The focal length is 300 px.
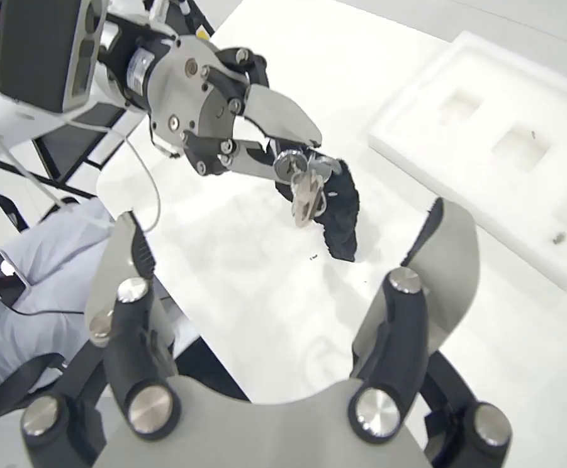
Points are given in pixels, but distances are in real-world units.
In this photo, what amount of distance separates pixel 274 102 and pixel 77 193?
3.723 ft

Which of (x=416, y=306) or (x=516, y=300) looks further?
(x=516, y=300)

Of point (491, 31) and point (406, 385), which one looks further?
point (491, 31)

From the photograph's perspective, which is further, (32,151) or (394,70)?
(32,151)

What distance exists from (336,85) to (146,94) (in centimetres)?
37.8

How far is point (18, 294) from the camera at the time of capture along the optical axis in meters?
0.684

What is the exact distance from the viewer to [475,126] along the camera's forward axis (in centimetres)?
38.0

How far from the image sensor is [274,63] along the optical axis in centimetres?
54.4

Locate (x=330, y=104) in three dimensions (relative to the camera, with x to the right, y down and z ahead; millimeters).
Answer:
(77, -218, 490)

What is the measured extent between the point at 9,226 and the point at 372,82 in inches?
89.35

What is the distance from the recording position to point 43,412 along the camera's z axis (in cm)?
7.1

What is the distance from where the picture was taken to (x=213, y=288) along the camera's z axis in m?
0.494

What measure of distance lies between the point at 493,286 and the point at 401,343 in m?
0.381

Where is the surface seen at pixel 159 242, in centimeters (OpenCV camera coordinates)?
(-22.9, 1.6, 54.4)

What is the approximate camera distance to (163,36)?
0.213m

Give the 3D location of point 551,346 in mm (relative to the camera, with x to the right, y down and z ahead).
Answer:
(307, 131, 343)

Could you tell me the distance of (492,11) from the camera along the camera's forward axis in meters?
1.044

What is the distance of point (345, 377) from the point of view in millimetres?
410

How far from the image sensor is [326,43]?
1.690 ft

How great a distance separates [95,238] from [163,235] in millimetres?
307

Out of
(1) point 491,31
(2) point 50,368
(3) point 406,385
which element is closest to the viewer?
(3) point 406,385

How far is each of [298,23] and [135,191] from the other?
1.523ft

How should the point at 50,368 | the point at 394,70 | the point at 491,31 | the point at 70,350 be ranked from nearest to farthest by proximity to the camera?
the point at 394,70
the point at 50,368
the point at 70,350
the point at 491,31
